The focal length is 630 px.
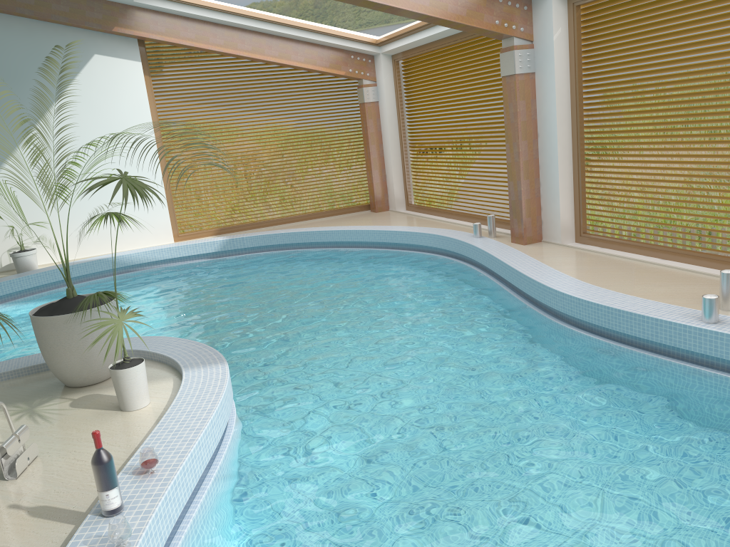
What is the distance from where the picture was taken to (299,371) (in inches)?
220

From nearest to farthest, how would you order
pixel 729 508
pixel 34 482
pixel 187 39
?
pixel 729 508
pixel 34 482
pixel 187 39

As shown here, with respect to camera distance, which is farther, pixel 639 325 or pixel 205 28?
pixel 205 28

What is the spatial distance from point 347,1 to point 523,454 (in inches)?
215

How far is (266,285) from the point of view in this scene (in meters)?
8.92

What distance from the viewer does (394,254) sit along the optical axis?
9993mm

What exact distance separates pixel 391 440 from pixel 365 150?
9377mm

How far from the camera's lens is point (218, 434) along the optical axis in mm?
4178

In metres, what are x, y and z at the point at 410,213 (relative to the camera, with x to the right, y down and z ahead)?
(0.89, -1.18, 12.37)

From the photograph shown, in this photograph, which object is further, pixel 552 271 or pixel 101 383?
pixel 552 271

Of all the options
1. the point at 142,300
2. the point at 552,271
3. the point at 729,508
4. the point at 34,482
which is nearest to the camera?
the point at 729,508

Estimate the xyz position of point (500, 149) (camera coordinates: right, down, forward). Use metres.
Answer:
(2.10, -1.92, 9.81)

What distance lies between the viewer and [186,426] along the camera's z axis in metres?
3.99

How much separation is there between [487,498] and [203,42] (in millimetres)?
9944

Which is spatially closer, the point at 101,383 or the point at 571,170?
the point at 101,383

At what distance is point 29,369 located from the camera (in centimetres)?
550

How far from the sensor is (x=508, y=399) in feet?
15.2

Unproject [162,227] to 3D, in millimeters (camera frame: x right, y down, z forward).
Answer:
(-3745, -852, 11714)

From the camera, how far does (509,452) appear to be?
3.90 meters

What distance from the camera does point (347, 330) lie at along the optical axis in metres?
6.55

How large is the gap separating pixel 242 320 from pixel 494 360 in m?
3.21

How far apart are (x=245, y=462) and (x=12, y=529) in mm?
1370

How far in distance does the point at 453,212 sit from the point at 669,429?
7398 millimetres
